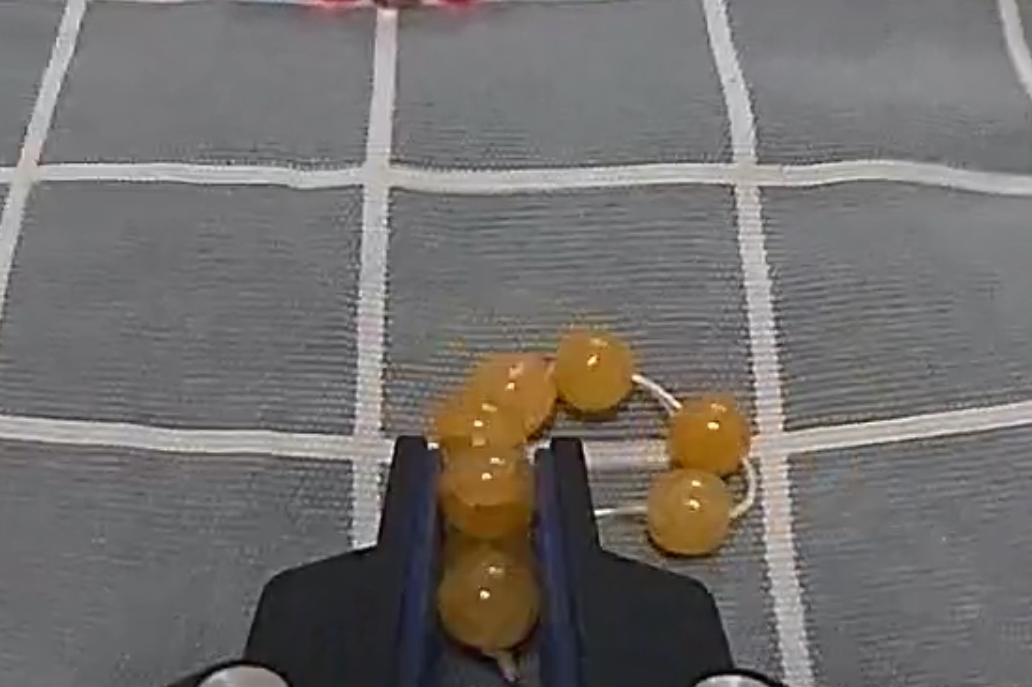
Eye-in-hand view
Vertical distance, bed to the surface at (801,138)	0.0 in
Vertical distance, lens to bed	5.0 in
